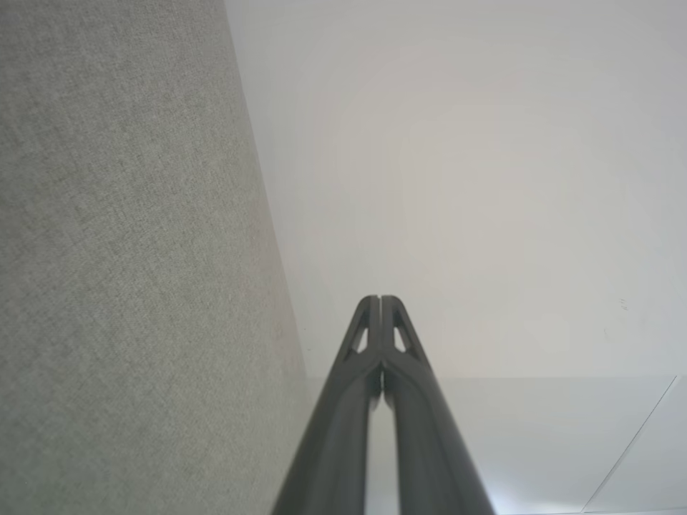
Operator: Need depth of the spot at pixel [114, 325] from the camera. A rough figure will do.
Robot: 18 cm
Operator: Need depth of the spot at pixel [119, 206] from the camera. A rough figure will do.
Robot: 18 cm
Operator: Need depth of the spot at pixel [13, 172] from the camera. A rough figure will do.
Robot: 14 cm
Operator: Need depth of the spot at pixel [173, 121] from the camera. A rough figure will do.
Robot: 23 cm
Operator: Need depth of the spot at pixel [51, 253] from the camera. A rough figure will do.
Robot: 15 cm
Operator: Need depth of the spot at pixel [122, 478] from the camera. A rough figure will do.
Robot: 19 cm
